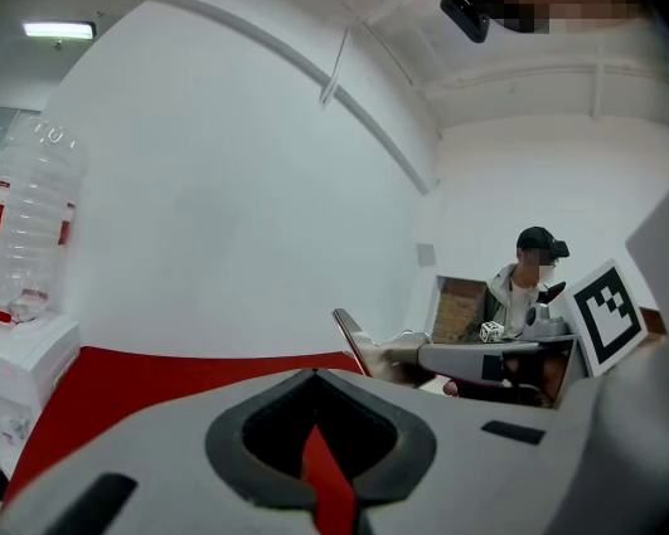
In three-dimensional space, how far apart are the clip at (348, 331) and the surface at (318, 230)? Use a full sentence. The clip at (348, 331) and the surface at (318, 230) sit about 702mm from each other.
How distant is the surface at (256, 194) from the surface at (151, 392)? Use a full sentence. As the crow flies, the surface at (151, 392) to the surface at (256, 194) is 703mm.
camera to the clip at (348, 331) distance pls
Use a full sentence. From the viewpoint of this photo, the clip at (348, 331) is 208mm away.
Which one is closer up, the surface at (371, 272) or the surface at (318, 230)? Use a full sentence. From the camera's viewpoint, the closer of the surface at (371, 272) and the surface at (318, 230) is the surface at (318, 230).
Which is at a greater distance from the camera, the surface at (256, 194) or the surface at (408, 178)? Use a full sentence. Looking at the surface at (256, 194) and the surface at (408, 178), the one further back is the surface at (408, 178).
